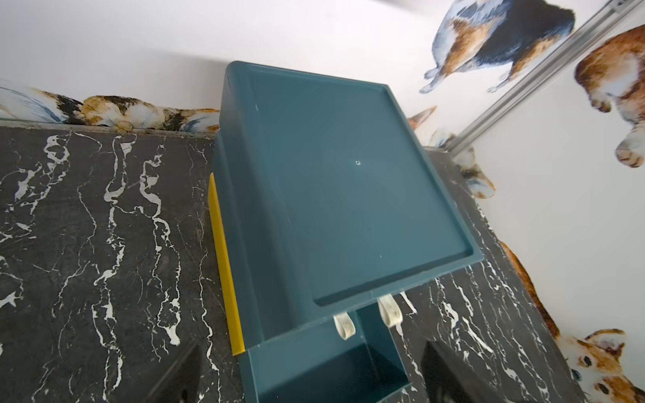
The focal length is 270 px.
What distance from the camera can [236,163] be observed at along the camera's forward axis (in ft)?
0.751

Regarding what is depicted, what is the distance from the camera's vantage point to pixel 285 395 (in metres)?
0.316

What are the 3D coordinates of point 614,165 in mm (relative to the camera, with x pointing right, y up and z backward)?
(567, 66, -538)

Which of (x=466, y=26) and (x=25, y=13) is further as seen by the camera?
(x=466, y=26)

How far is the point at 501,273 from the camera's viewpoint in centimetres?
61.2

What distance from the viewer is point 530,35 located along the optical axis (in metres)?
0.530

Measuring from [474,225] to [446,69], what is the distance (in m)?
0.345

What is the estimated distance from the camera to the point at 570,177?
59.5cm

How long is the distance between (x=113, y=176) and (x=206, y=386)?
27.7 cm

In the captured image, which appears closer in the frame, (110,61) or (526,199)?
(110,61)

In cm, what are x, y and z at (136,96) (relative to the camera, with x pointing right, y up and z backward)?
(-26.8, 14.1, -37.8)

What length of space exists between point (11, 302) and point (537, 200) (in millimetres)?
910

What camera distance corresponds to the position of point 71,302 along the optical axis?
274 millimetres

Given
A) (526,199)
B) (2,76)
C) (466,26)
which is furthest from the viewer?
(526,199)

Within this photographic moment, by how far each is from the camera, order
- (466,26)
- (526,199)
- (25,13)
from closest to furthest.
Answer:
1. (25,13)
2. (466,26)
3. (526,199)

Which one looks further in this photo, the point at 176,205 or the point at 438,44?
the point at 438,44

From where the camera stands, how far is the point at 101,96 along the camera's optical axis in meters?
0.362

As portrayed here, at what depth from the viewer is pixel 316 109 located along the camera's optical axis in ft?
0.784

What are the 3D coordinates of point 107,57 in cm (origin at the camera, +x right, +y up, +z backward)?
(-26.7, 16.7, -32.5)

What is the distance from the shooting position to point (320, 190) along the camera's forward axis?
7.80 inches

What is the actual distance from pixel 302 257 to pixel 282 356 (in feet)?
0.745

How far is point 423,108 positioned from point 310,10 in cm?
35.5

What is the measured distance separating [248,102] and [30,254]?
0.295 m
